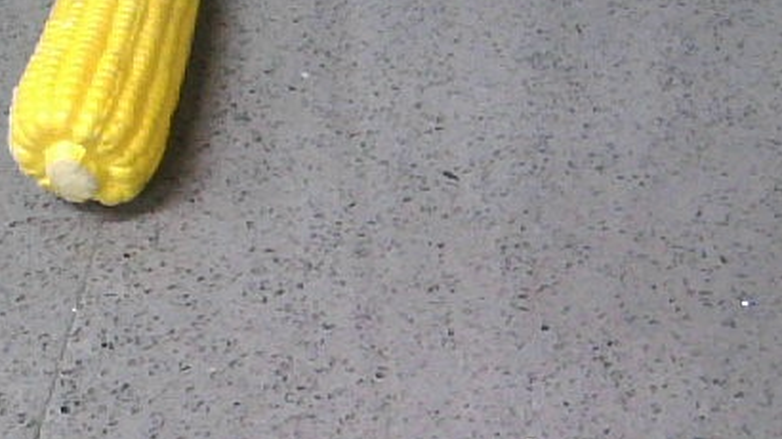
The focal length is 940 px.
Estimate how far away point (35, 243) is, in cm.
32.9
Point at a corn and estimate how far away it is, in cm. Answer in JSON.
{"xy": [94, 98], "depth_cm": 30.5}
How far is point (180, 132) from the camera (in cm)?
36.1
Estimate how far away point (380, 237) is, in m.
0.325
